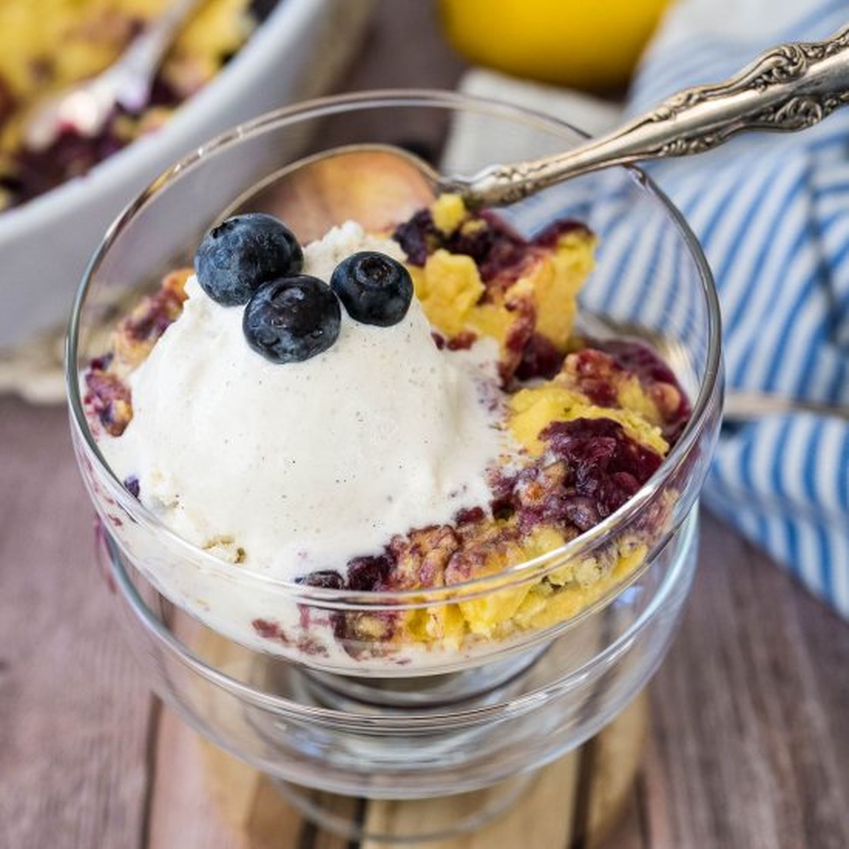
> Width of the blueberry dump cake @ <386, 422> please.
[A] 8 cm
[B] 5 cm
A
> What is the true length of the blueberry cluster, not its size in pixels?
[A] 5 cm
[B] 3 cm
B
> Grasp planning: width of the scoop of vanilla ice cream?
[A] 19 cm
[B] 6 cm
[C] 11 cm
B
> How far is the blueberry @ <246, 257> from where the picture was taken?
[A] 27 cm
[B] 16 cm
A
